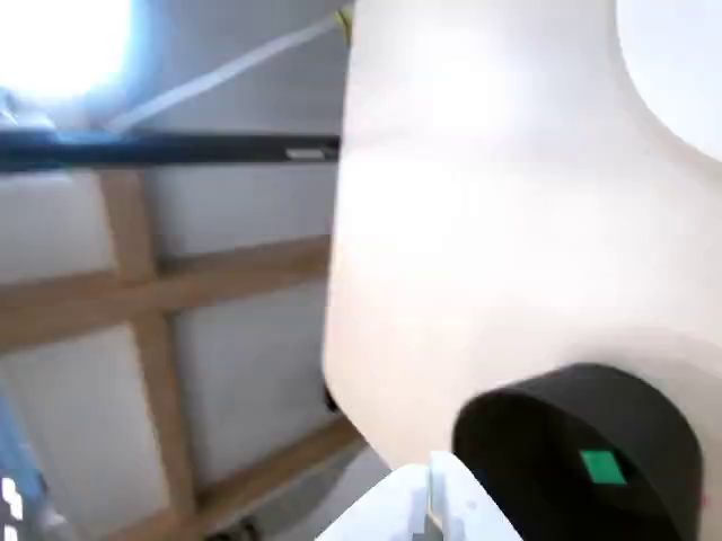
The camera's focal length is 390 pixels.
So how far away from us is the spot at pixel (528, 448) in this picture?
0.294 m
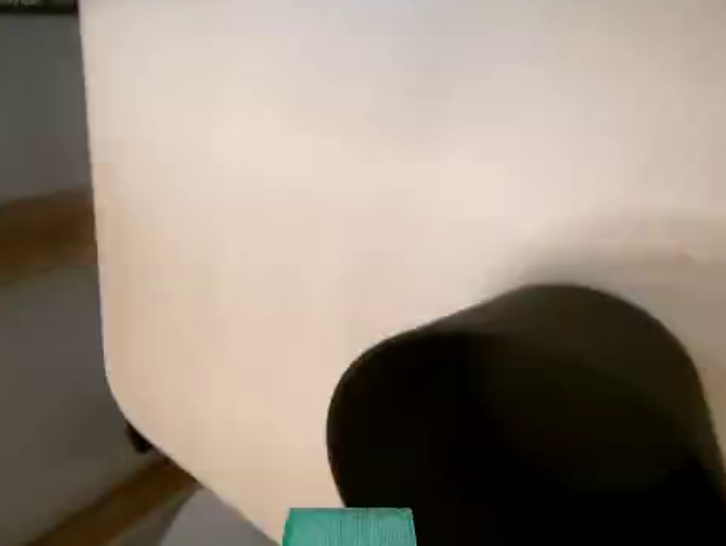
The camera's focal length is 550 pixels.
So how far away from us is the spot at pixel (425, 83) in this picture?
0.232 m
